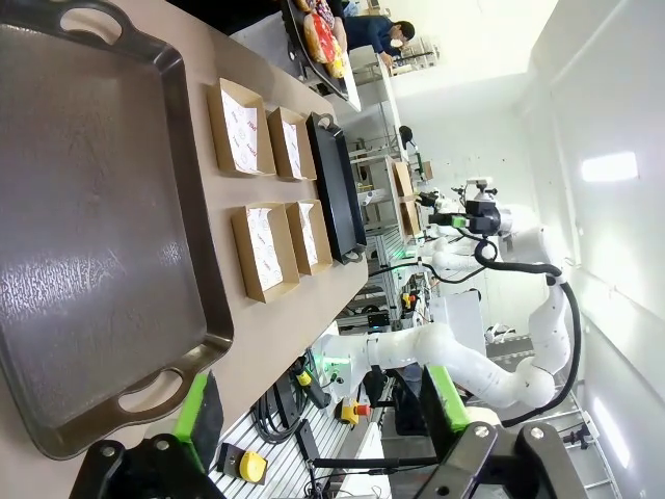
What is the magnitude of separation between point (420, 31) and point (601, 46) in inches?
91.27

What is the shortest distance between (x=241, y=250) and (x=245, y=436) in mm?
405

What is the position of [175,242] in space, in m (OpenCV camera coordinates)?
(-0.177, -0.013, 0.401)

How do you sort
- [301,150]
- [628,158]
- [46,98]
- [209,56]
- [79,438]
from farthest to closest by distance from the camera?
1. [628,158]
2. [301,150]
3. [209,56]
4. [46,98]
5. [79,438]

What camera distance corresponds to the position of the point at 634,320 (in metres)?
2.356

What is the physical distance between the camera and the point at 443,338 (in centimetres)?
100.6

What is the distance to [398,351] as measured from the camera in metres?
1.063

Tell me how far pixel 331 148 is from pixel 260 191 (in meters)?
0.482

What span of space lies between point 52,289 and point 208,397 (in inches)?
8.72

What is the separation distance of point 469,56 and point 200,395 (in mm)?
4664

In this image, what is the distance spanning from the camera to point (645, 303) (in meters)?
2.170

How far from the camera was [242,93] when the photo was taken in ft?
1.862

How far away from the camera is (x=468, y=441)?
89mm

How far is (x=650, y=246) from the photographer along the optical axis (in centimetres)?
203.7

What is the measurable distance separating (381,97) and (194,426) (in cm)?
414.5

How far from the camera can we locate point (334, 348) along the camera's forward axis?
1114mm

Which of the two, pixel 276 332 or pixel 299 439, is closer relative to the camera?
pixel 276 332

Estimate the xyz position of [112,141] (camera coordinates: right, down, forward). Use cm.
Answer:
(-22.1, -11.3, 32.4)

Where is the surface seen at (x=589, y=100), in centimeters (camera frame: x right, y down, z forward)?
(222.2, -132.6, 250.8)

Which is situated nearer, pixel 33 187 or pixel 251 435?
pixel 33 187

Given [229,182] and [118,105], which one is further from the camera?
[229,182]

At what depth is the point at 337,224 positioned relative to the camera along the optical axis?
97.0 centimetres

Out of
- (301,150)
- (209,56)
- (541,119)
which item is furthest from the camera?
(541,119)
